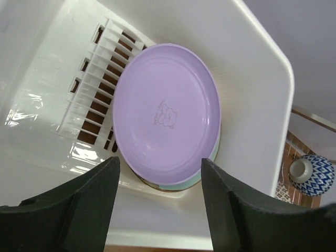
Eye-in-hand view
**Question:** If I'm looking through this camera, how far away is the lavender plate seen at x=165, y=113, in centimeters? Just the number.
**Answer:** 30.5

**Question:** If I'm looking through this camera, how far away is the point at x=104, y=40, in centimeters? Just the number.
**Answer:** 28.5

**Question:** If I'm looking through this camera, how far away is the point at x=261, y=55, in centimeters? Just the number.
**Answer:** 29.9

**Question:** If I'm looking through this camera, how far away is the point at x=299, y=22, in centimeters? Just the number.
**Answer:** 28.2

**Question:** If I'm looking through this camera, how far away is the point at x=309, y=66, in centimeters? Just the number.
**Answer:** 34.9

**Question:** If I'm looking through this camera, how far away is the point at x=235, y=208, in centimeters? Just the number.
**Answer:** 7.5

